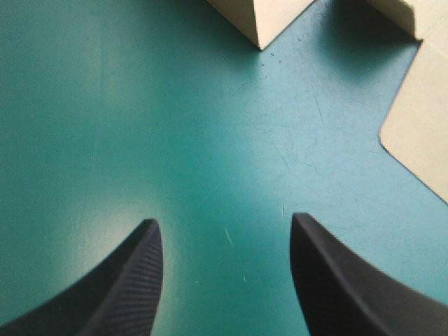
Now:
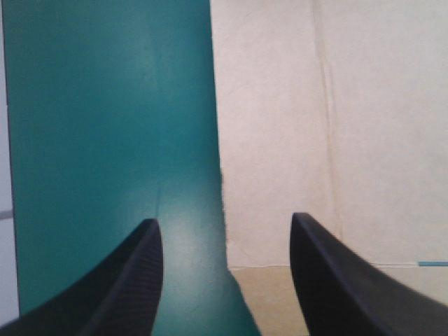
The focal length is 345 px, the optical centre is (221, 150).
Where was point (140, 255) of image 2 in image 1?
on the gripper
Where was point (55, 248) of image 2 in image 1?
out of view
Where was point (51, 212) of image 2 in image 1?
out of view
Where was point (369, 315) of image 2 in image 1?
on the gripper
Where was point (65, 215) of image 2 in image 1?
out of view
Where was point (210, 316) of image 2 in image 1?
hidden
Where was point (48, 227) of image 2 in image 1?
out of view
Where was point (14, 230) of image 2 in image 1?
out of view
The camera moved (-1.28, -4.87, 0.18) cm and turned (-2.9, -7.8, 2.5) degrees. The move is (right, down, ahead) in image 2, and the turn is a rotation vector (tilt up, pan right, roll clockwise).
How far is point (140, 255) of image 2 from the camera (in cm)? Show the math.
In image 1: it moves with the camera, so can't triangulate
Depth by eye ≈ 9.4 cm
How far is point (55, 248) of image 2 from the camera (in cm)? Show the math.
In image 1: out of view, so can't triangulate
Depth by eye ≈ 38.2 cm
